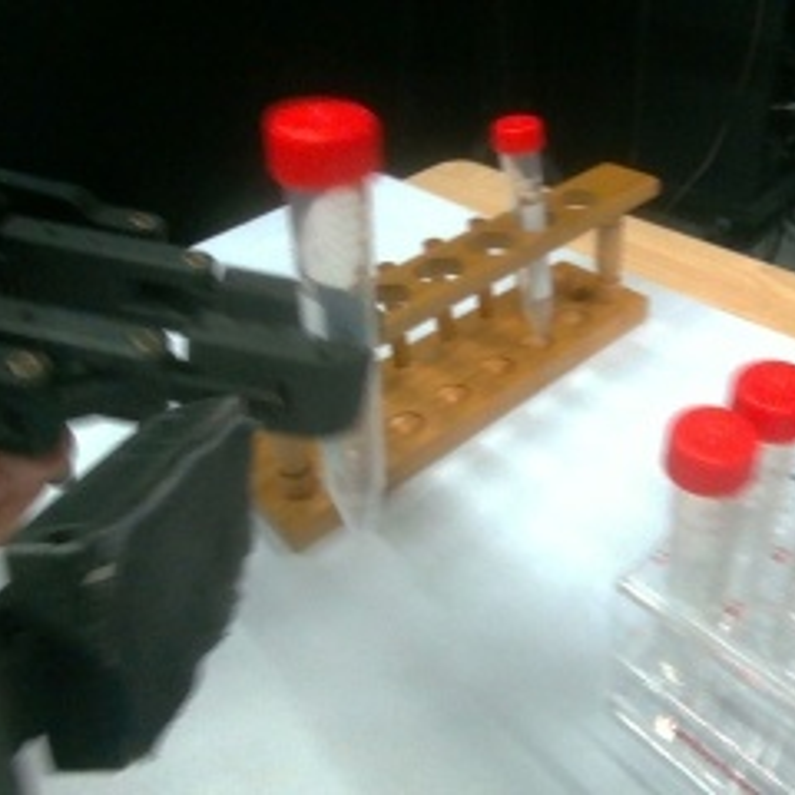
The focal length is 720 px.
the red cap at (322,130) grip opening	2.2 cm
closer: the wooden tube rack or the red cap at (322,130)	the red cap
